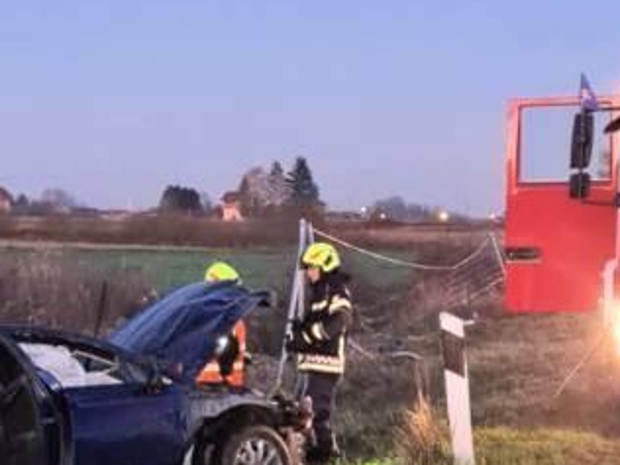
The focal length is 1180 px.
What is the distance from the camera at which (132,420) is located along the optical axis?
6792 millimetres

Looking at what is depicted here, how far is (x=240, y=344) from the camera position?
9086mm

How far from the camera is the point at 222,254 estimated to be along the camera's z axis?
36.7 m

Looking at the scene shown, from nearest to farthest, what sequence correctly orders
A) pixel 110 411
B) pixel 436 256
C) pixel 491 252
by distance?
1. pixel 110 411
2. pixel 491 252
3. pixel 436 256

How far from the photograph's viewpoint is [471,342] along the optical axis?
662 inches

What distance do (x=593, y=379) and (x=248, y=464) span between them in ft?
19.2

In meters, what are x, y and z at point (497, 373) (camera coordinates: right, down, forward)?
(2.00, 1.52, 12.77)

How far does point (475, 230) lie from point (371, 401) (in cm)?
2887

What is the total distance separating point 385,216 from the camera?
119 feet

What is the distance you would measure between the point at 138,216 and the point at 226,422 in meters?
33.1

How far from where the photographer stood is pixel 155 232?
39.3 metres

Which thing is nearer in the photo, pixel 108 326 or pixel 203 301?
pixel 203 301

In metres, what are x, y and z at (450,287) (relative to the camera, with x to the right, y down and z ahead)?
(2.91, 1.15, 24.83)

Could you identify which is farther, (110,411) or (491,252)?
(491,252)

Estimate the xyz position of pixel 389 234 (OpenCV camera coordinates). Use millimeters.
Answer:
(2375, 61, 35778)

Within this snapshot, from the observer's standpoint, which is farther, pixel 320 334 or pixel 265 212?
pixel 265 212

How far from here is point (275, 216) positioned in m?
43.1

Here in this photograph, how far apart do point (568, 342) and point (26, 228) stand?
452 inches

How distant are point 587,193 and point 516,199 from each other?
3.75 ft

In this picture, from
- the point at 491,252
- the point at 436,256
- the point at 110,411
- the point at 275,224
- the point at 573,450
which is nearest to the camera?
the point at 110,411

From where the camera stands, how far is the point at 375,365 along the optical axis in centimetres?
1502

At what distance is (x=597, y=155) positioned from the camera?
10.4 meters

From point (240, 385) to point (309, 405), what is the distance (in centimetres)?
52
